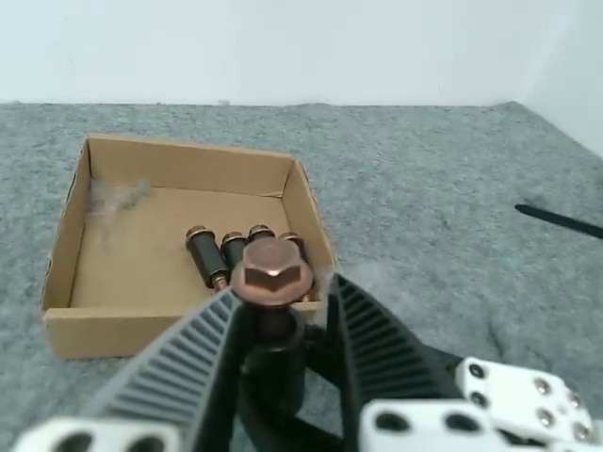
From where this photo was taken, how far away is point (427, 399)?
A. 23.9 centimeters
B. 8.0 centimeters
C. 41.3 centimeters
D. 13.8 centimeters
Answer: B
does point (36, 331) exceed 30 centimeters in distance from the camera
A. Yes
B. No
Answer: B
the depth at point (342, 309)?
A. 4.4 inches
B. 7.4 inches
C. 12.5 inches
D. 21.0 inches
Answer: A
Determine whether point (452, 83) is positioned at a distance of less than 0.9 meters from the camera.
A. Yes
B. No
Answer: A
